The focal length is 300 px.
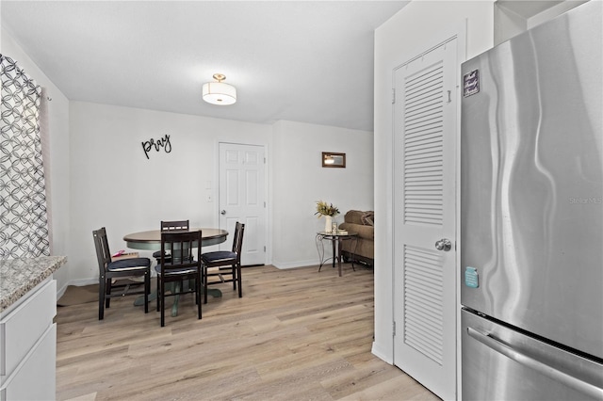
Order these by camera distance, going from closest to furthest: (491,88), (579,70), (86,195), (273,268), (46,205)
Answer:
(579,70), (491,88), (46,205), (86,195), (273,268)

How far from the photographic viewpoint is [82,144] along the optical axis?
4129mm

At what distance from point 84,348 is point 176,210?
2500 millimetres

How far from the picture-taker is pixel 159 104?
13.7ft

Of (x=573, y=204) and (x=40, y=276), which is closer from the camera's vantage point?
(x=573, y=204)

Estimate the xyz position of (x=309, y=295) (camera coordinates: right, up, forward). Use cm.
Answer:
(10, -115, 368)

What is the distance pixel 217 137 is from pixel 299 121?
1397mm

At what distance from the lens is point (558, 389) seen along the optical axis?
83 centimetres

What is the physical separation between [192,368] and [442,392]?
163 centimetres

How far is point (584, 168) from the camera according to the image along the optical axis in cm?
77

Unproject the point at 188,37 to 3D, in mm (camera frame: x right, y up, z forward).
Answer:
(-904, 1312, 2428)

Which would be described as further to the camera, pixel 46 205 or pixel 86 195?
pixel 86 195

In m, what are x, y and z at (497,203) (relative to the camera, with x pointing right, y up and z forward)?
(0.65, -0.01, 1.00)

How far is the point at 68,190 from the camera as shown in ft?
13.1

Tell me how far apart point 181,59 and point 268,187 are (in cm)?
283

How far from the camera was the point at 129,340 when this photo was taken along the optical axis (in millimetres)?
2551

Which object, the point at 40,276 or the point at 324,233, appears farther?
the point at 324,233

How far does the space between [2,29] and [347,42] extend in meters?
2.70

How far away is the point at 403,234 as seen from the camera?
2.03 m

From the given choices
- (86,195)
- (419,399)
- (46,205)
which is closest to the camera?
(419,399)

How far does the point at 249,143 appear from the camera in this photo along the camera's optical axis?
5.21 meters

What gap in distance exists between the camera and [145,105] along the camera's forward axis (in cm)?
429

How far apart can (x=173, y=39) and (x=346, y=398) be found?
288 centimetres
